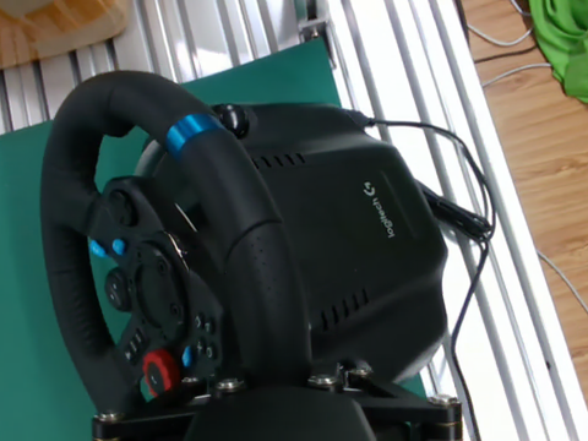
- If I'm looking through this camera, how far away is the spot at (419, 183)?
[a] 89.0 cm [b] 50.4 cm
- [b] 50.4 cm
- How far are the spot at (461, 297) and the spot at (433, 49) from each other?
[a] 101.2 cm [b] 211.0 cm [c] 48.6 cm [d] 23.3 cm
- [d] 23.3 cm
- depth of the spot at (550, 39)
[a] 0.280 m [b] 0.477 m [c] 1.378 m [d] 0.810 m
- [c] 1.378 m
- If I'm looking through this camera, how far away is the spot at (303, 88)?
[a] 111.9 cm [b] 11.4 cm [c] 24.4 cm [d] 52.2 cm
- [d] 52.2 cm
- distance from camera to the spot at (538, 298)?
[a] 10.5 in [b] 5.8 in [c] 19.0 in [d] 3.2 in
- [c] 19.0 in
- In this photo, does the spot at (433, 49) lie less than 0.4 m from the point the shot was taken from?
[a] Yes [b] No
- [b] No
